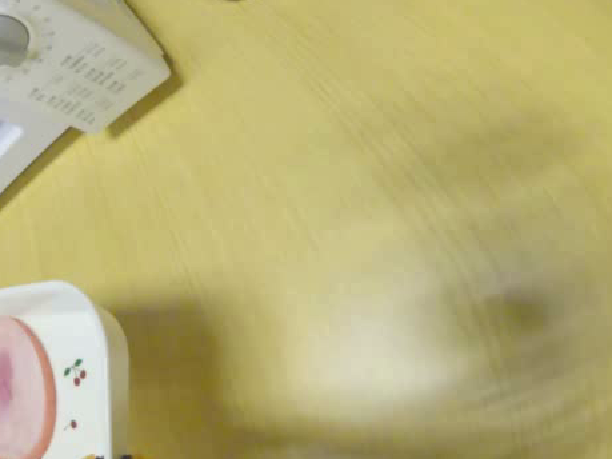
(1) Please compute the straight-line distance between the plate at (28, 404) and the surface at (311, 342). Measure in mm. No need to be exact.
Solution: 144 mm
(2) The surface at (164, 30) is how far from the camera, in mm? No need to be exact.
Solution: 313 mm
(3) What's the camera's distance to the plate at (28, 404), in mm? No need to be exact.
Solution: 141 mm
(4) Quick one: depth of the surface at (352, 292), in mm? No need to be exact.
Solution: 219 mm
(5) distance from camera to the surface at (258, 67), in mm? No need to be exact.
Solution: 273 mm
(6) How far off is the surface at (311, 342) from whoever took this picture, in mm? No need to be exact.
Solution: 218 mm
(7) Please tell me the depth of the surface at (111, 226) as seen from the camera. Measure in mm. No need to be exact.
Solution: 282 mm
(8) what depth is the surface at (312, 395) at
Measure in mm. No need to be exact.
Solution: 209 mm
